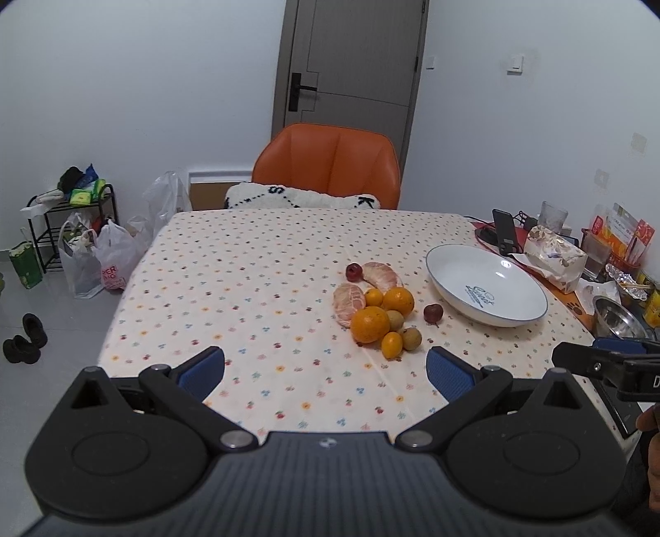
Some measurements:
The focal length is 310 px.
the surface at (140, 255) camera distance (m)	1.41
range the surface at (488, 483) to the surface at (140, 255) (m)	1.71
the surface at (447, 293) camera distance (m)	0.37
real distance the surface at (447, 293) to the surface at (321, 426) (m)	0.23
